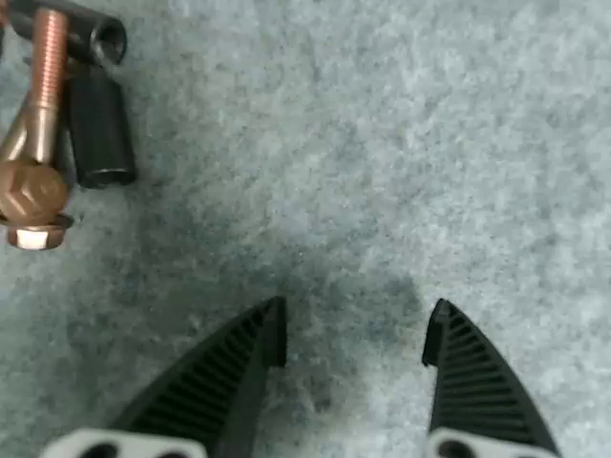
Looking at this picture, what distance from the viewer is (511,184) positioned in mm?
137

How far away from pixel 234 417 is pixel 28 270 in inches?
4.19

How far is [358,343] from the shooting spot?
0.134 metres

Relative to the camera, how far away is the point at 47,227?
0.453 ft

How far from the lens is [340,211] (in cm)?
14.1

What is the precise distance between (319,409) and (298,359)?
0.016m

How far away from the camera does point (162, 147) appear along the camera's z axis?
0.149m

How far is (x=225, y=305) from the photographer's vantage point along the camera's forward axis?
0.140 m

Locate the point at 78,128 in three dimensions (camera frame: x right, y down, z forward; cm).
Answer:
(-7.7, -3.3, 14.0)

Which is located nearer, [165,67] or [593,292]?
[593,292]

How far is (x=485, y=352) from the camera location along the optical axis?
9.8 centimetres

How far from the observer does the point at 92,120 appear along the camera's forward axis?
0.140 metres

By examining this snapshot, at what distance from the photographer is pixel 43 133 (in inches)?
5.57

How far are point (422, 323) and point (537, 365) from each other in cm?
3.5

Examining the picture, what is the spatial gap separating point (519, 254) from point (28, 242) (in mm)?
155

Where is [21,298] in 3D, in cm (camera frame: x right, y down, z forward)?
(-10.1, 2.4, 14.7)

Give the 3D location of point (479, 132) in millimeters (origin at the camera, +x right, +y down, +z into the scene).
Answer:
(53, -32, 140)

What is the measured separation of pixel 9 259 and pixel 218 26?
109mm

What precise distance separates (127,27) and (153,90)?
0.089ft
